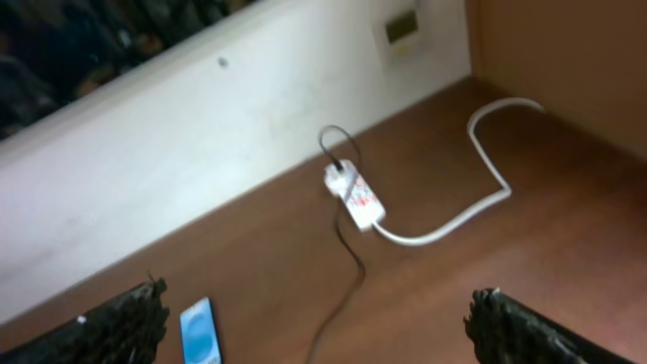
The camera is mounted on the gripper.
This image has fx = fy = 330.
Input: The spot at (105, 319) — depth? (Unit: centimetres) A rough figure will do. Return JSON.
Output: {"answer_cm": 7}
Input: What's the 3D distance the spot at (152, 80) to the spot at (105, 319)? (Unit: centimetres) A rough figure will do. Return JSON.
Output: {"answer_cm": 72}
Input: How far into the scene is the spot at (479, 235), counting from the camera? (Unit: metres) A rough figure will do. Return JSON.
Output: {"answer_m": 0.58}
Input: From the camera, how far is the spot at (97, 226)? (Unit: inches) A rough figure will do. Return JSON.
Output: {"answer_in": 33}
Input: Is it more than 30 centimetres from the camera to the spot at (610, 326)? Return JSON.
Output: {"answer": true}
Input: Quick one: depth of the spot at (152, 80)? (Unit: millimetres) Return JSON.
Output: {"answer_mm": 682}
